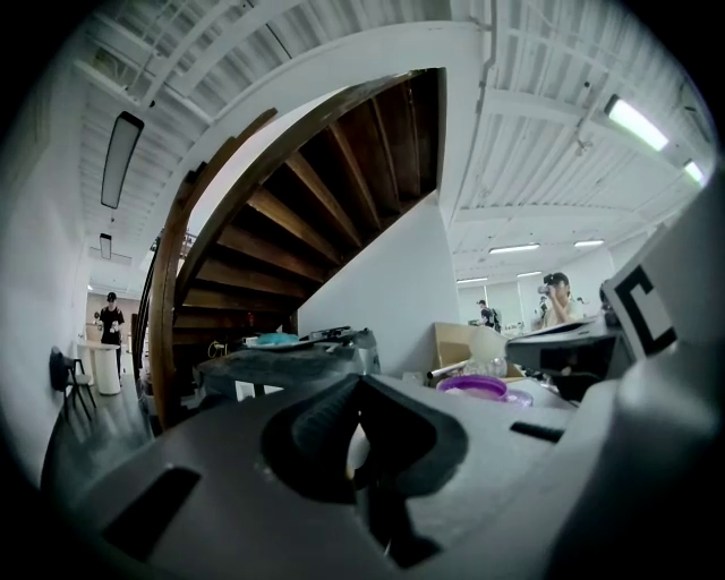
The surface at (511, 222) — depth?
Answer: 230.5 cm
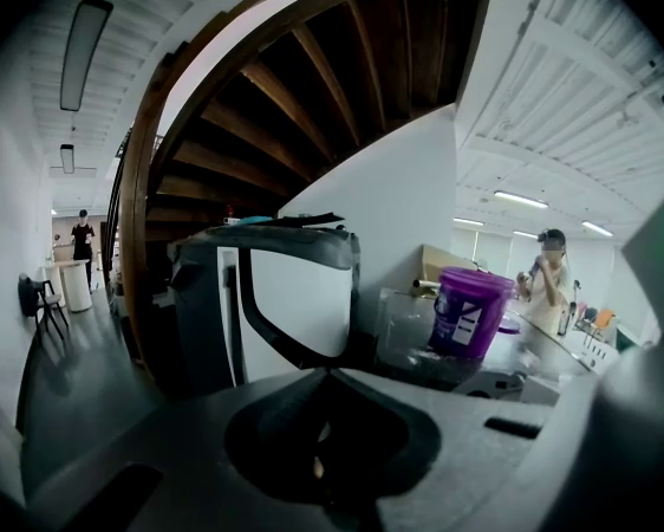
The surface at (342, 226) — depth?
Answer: 67.5 cm
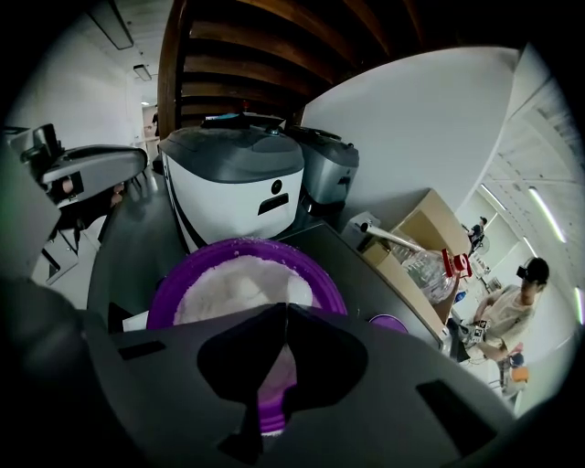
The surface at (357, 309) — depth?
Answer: 27.9 cm
